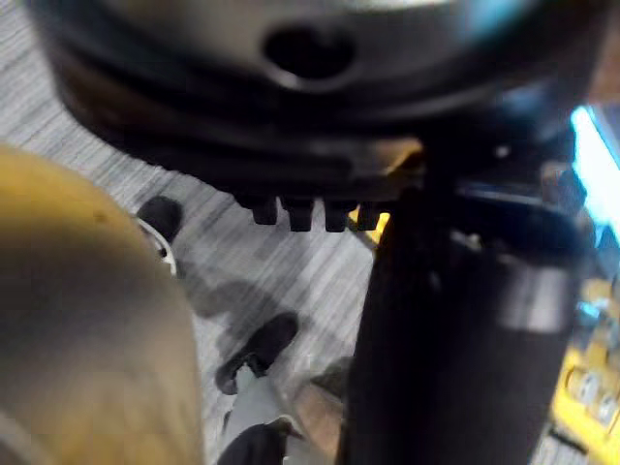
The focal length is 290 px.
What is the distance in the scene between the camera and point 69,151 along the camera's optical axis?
1.665 ft

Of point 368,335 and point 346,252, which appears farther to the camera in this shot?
point 346,252

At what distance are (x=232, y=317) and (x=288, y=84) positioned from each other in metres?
0.595

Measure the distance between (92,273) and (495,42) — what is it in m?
0.113

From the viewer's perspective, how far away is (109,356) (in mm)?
79

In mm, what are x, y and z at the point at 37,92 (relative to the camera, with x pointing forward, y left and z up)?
(494, 499, 273)

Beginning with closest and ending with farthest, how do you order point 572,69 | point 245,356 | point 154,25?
point 154,25, point 572,69, point 245,356

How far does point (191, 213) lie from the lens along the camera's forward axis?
0.552 m

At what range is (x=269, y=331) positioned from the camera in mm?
586

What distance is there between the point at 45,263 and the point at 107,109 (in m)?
0.059

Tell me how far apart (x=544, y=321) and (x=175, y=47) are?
6.2 centimetres

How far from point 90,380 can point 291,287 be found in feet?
1.845

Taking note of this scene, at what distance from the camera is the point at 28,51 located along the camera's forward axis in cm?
48.6

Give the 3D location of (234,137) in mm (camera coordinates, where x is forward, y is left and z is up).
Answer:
(48, 15, 19)

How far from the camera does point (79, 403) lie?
0.219 ft

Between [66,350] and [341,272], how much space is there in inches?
24.45

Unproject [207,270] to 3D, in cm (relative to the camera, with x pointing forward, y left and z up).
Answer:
(56.6, 22.5, -4.3)

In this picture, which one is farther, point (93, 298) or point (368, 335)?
point (93, 298)

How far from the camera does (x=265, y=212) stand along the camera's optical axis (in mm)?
114

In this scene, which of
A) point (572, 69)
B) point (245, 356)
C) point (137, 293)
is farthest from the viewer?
point (245, 356)

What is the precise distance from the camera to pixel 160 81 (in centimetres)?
4.3

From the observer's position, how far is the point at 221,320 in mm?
581

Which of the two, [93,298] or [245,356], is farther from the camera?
[245,356]
